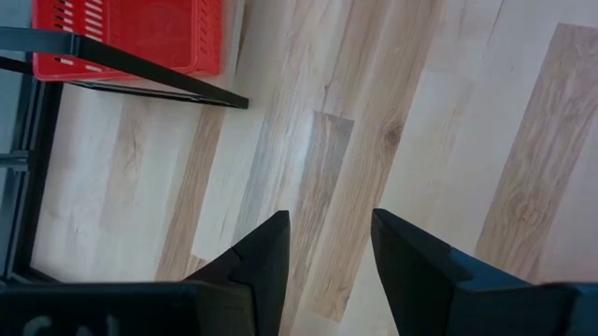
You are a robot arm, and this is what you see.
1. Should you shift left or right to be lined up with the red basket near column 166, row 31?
Left.
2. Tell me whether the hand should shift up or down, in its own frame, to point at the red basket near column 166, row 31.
Up.
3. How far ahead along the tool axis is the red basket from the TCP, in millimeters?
246 mm.
